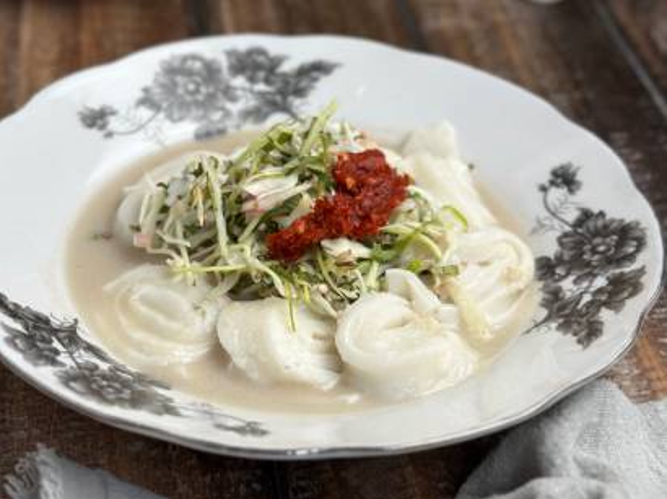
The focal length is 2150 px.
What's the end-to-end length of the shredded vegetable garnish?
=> Around 11.2 centimeters
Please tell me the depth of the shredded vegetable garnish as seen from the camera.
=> Around 74.4 centimeters
